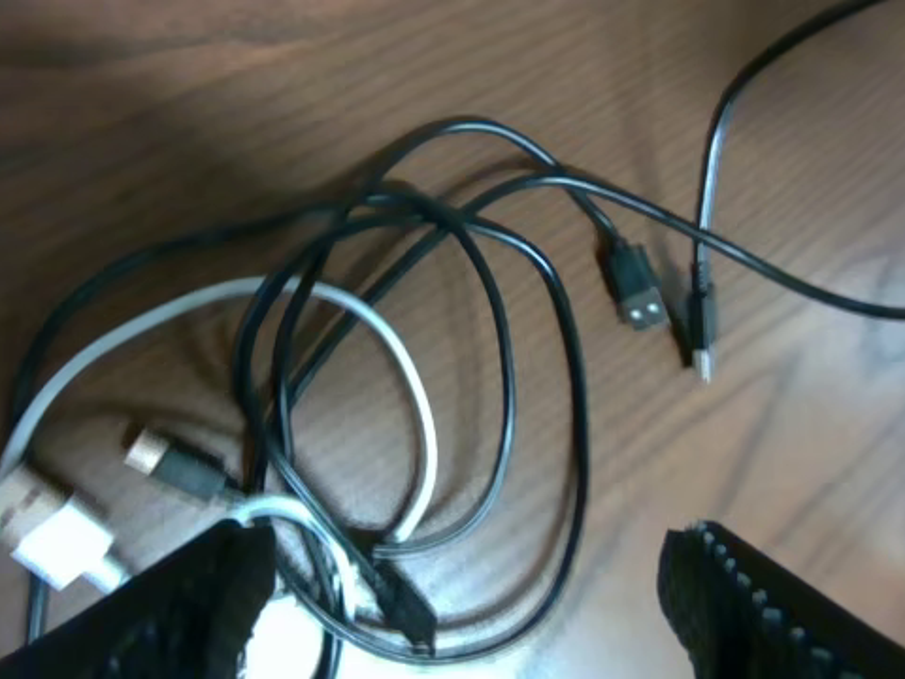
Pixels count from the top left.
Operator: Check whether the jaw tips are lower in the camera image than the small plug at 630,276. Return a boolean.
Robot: true
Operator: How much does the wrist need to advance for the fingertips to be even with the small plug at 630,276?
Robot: ~123 mm
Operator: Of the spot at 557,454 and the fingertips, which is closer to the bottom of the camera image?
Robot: the fingertips
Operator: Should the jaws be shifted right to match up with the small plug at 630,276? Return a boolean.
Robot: true
